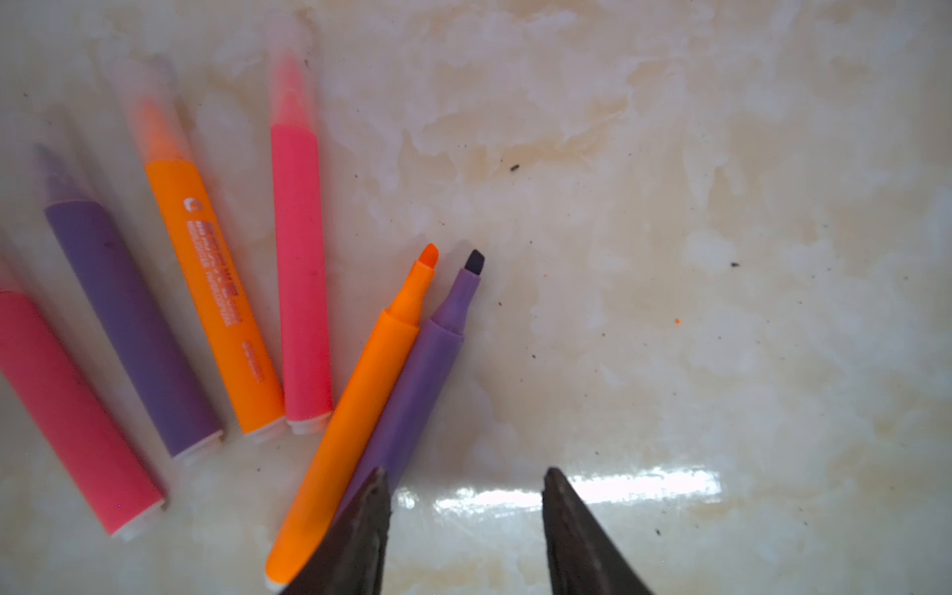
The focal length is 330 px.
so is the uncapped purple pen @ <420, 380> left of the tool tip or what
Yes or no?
Yes.
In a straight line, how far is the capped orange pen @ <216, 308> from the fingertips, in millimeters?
Distance is 98 mm.
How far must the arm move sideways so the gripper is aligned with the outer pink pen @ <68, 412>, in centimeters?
For the outer pink pen @ <68, 412>: 14.0 cm left.
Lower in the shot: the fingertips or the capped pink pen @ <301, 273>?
In the shot, the fingertips appear lower than the capped pink pen @ <301, 273>.
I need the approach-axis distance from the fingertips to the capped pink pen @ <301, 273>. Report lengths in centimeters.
Approximately 4.4 cm.
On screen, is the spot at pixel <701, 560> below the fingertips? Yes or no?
Yes.
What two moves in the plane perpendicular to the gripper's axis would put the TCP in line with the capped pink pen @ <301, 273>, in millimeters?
The in-plane displacement from the gripper axis to the capped pink pen @ <301, 273> amounts to 54 mm left and 43 mm up.
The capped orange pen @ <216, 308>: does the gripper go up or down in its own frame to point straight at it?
In the end effector's frame, the vertical direction toward the capped orange pen @ <216, 308> is up.
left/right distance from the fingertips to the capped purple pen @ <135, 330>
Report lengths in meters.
That's 0.114 m left.
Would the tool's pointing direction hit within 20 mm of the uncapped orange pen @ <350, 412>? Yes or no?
No.
